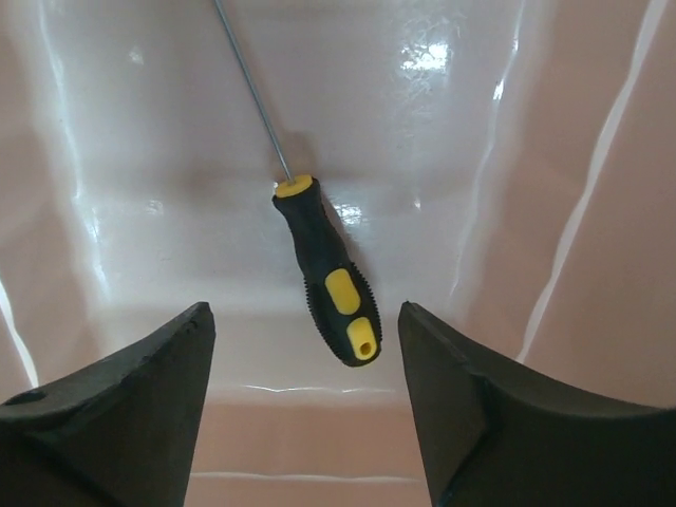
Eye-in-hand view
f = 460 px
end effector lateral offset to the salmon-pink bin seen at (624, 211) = right 85 millimeters
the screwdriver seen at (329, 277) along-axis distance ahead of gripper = 19 millimeters
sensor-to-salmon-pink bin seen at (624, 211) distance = 120 millimeters
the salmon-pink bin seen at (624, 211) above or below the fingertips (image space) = above
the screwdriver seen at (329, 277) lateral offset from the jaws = right 8 millimeters
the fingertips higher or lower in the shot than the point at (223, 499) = higher
